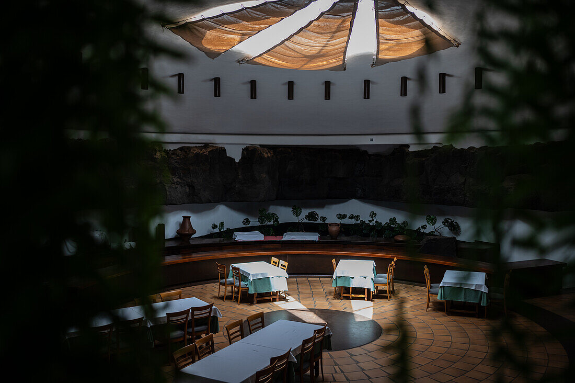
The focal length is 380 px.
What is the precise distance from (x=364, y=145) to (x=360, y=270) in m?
6.16

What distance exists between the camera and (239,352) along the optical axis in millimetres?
4273

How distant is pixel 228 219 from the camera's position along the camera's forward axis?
1240 centimetres

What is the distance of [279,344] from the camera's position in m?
4.53

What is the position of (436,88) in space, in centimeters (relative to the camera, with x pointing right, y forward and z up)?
(430, 1108, 298)

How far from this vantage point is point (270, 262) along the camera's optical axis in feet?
34.4

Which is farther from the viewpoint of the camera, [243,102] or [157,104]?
[243,102]

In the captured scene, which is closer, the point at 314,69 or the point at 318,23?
the point at 318,23

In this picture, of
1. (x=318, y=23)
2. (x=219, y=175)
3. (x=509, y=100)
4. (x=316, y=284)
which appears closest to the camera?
(x=509, y=100)

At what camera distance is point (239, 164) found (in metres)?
12.1

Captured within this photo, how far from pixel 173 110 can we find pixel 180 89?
0.74 meters

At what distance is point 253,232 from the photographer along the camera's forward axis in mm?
11141

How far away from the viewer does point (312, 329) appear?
16.4ft

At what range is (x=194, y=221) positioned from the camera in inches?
446

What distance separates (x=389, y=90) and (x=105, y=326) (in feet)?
40.0

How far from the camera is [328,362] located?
5398mm

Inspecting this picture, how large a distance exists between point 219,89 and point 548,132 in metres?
11.4

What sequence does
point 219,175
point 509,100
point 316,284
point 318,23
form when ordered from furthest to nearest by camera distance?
point 219,175
point 316,284
point 318,23
point 509,100

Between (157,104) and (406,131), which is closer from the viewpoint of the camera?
(157,104)

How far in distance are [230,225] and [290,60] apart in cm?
565

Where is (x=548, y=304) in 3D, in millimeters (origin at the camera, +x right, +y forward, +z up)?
(491, 724, -213)

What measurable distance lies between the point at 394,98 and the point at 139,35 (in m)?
12.3

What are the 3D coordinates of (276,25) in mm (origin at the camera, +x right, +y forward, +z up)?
(-258, 8828, 3812)
